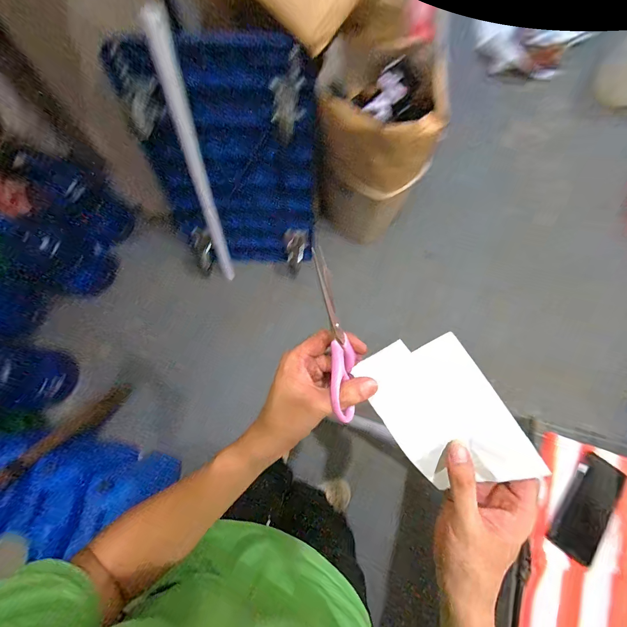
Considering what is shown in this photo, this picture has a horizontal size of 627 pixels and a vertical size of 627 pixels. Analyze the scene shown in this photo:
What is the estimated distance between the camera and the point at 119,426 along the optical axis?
1.159 m

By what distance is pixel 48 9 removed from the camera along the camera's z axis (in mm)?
667

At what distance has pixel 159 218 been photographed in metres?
1.270

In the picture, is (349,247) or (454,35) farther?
(454,35)

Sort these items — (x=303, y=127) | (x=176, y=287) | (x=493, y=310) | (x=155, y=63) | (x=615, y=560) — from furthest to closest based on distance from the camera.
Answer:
(x=493, y=310)
(x=176, y=287)
(x=303, y=127)
(x=155, y=63)
(x=615, y=560)

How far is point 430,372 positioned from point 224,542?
1.475 ft

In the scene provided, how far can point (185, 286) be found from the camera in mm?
1501

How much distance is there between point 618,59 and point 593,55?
127mm

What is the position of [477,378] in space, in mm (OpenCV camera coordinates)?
(135, 53, 260)

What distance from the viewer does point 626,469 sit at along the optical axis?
54.2 cm

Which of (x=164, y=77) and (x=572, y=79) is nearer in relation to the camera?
(x=164, y=77)

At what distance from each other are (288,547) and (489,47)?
2.524 metres

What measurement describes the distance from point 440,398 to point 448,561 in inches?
5.32

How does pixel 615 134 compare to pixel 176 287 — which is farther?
pixel 615 134

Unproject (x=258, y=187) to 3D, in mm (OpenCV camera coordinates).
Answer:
(-220, -504, 1263)

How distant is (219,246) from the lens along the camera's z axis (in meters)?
1.384

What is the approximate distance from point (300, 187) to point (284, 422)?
118.7 cm

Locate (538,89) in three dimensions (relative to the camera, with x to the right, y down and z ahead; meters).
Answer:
(1.366, -1.359, 1.916)

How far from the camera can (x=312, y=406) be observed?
297 mm

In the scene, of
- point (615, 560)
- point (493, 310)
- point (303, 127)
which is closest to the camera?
point (615, 560)

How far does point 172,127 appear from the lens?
1.040 metres

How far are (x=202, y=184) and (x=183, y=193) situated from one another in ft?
0.395

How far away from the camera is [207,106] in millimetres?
995
